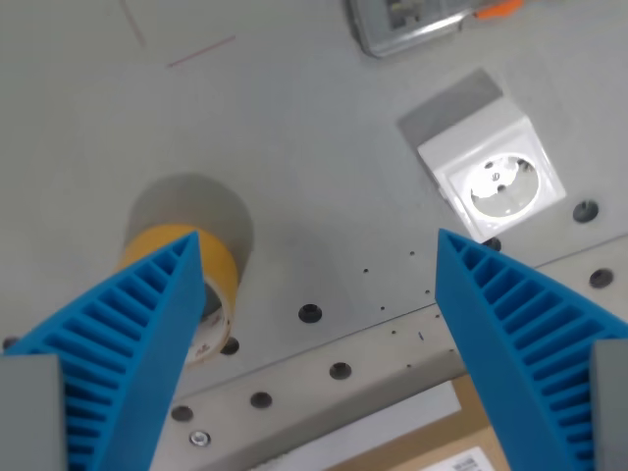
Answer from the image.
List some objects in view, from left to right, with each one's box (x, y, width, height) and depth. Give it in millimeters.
1. yellow tape roll: [118, 225, 120, 139], 392 mm
2. cardboard box: [331, 376, 178, 95], 435 mm
3. white power socket: [418, 97, 148, 145], 367 mm

